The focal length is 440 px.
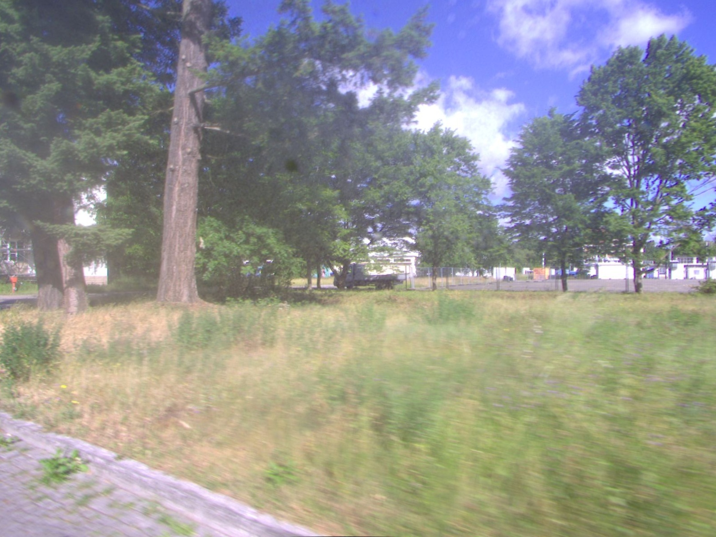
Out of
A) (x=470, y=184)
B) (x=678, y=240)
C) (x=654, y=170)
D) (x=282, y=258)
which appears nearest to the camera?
(x=282, y=258)

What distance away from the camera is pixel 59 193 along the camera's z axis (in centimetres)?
980

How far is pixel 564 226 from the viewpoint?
80.0 ft

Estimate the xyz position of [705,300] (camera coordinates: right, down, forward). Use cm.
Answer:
(1385, 122, 1809)

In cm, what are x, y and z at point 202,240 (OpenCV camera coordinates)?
(-434, -75, 1213)

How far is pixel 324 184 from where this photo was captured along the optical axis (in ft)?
85.2

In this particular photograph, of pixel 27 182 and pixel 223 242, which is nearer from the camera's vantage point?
pixel 27 182

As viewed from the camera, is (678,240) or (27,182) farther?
(678,240)

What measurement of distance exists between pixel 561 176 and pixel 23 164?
20316 mm

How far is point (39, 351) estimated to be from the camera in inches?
211

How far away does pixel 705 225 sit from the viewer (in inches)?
799

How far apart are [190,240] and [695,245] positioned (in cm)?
1925

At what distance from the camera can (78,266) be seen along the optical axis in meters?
10.4

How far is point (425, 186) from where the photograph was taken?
27.7 m

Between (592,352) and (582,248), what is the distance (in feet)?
71.2

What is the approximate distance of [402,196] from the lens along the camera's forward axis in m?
24.4

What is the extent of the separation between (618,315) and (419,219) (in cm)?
1763

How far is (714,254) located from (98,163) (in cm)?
2368

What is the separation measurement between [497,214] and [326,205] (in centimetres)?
1013

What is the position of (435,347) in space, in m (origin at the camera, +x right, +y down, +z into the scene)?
(1.23, 1.21, 7.05)

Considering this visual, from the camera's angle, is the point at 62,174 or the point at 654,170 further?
the point at 654,170

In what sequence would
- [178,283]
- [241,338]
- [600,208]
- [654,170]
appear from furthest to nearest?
[600,208] > [654,170] > [178,283] > [241,338]

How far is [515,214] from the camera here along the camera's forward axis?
79.4 ft
